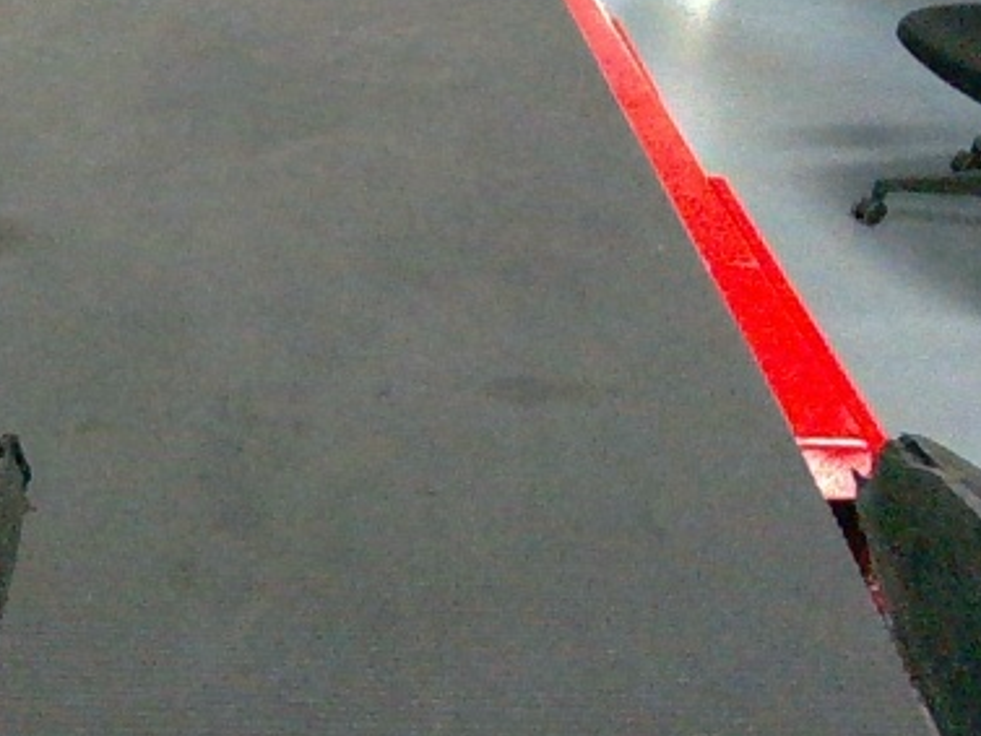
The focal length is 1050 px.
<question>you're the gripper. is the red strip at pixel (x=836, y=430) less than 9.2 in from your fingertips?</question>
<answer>No</answer>
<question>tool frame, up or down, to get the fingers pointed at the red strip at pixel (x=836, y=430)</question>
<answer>Down</answer>
